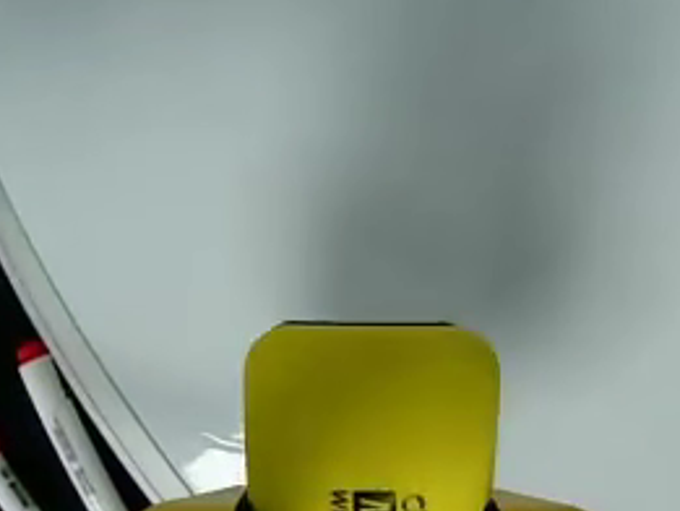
From where the picture was taken, the spot at (551, 69) is about 20.1 centimetres away.
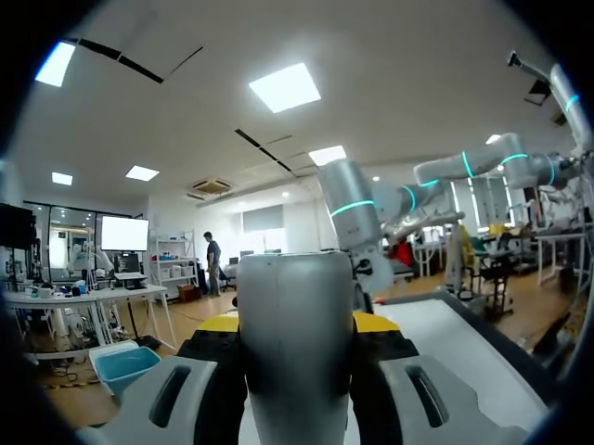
From where the picture was taken, the spot at (416, 240) is about 429.8 centimetres away.
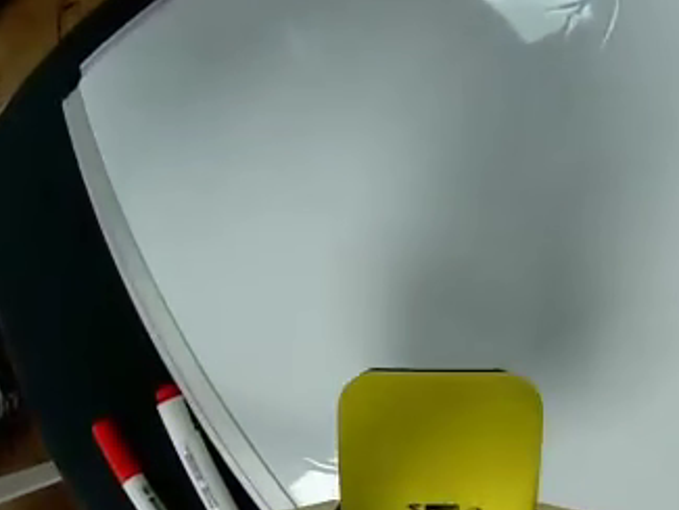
From where the picture was taken, the spot at (228, 391) is about 20.5 centimetres away.
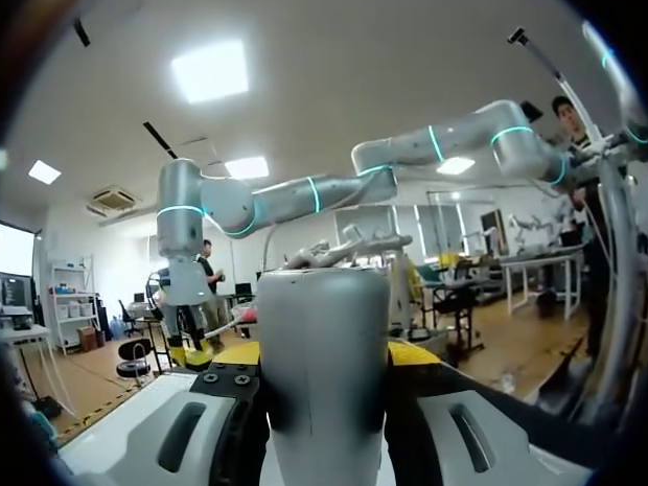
From where the picture was taken, the spot at (332, 197) is about 51.5 centimetres away.
